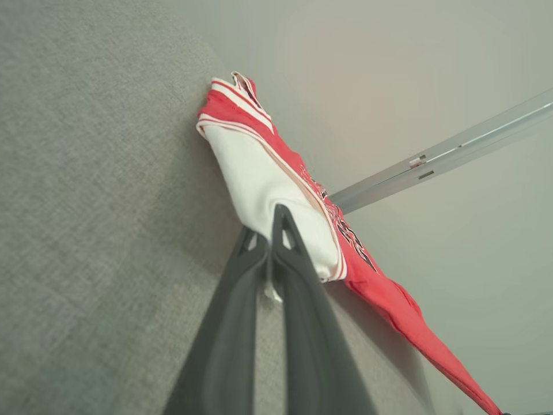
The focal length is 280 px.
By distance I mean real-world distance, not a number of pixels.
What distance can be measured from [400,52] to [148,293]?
1.954 feet

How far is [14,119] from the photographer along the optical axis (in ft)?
0.354

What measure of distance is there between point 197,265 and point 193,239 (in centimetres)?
1.5

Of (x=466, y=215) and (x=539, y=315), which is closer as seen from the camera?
(x=466, y=215)

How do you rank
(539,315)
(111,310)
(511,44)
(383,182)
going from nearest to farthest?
(111,310)
(511,44)
(383,182)
(539,315)

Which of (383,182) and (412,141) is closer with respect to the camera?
(412,141)

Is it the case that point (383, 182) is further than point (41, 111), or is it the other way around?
point (383, 182)

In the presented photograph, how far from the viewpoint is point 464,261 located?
776mm

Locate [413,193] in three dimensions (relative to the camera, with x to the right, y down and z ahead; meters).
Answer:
(0.331, -0.034, 0.697)

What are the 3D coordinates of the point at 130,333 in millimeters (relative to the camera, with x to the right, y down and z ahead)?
(-60, 52, 113)

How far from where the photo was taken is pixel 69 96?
0.437 feet

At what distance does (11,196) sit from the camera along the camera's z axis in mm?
97

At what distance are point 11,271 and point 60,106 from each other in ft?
0.270

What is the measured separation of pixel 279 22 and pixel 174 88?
1.360ft

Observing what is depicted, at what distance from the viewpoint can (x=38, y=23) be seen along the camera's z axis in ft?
0.449

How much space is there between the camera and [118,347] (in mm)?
107

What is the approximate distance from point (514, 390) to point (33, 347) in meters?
1.446

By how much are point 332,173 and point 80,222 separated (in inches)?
24.58

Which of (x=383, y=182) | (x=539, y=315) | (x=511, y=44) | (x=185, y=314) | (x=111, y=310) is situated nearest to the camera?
(x=111, y=310)

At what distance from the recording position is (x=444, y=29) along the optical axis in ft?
1.632

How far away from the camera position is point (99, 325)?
105 mm

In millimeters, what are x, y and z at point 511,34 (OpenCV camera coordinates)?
(414, -305, 488)

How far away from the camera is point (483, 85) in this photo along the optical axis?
0.540 m
